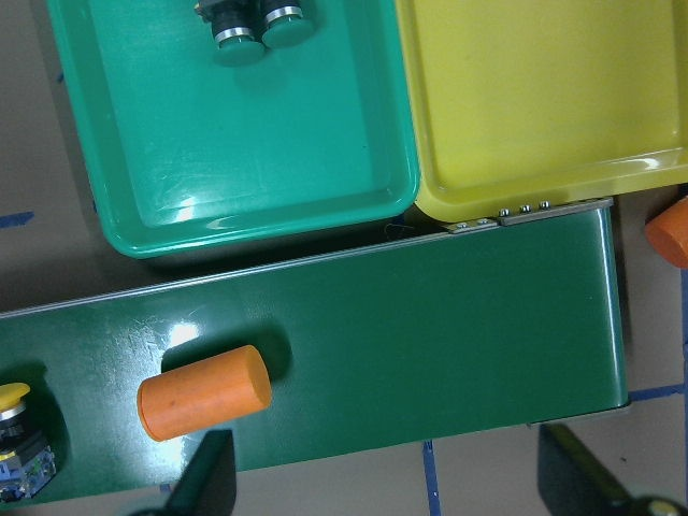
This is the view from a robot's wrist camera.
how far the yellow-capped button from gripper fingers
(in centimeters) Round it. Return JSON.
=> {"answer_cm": 31}
